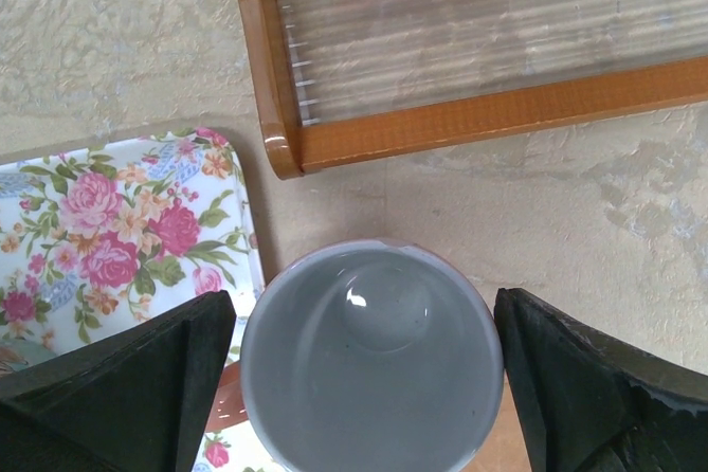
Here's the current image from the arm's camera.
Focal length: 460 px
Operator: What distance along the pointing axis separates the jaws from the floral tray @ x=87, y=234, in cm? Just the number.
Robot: 7.6
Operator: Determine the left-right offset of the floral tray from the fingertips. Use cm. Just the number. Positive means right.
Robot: -15.3
